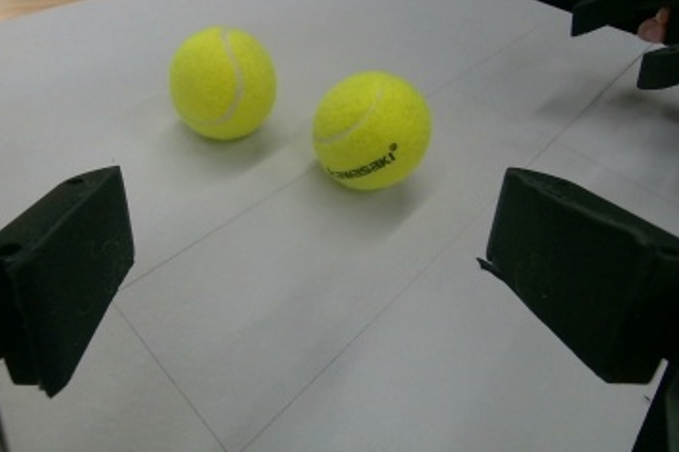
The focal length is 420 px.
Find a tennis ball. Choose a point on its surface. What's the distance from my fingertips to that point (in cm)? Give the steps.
Where the fingertips would meet: at (301, 205), depth ≈ 10.8 cm
Tennis ball: at (220, 69), depth ≈ 22.7 cm
Ahead = object depth - fingertip depth = 22.7 - 10.8 = 11.9 cm
Right of the fingertips ≈ -4.0 cm
Down from the fingertips ≈ -8.0 cm
Straight-line distance = sqrt(ahead^2 + right^2 + down^2) = sqrt(11.9^2 + (-4.0)^2 + (-8.0)^2) = 14.9 cm
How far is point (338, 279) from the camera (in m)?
0.211
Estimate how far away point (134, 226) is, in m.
0.221
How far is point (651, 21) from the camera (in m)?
0.307
